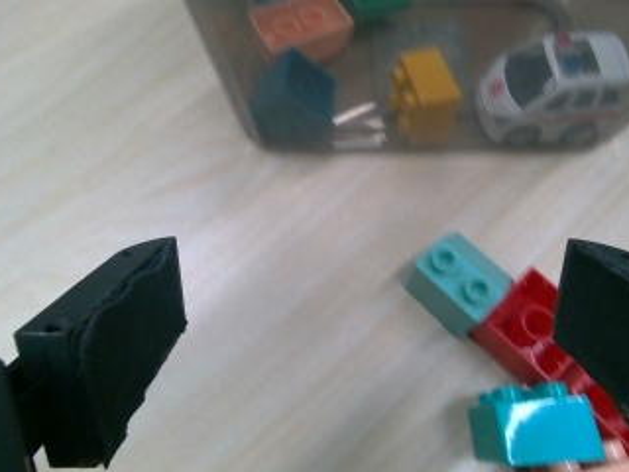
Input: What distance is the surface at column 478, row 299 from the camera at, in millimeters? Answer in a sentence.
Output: The surface at column 478, row 299 lies at roughly 153 millimeters from the camera.
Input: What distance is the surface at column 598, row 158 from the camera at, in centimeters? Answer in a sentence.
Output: From where the picture was taken, the surface at column 598, row 158 is about 21.2 centimeters away.
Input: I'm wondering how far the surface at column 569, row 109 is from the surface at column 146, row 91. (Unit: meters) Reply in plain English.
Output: Straight-line distance, the surface at column 146, row 91 to the surface at column 569, row 109: 0.221 meters.
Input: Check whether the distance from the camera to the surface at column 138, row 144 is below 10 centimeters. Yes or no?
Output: no
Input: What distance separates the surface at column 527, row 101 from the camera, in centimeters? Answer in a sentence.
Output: In this image, the depth of the surface at column 527, row 101 is roughly 18.7 centimeters.
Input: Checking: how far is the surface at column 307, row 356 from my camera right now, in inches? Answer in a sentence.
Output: The surface at column 307, row 356 has a depth from the camera of 7.0 inches.
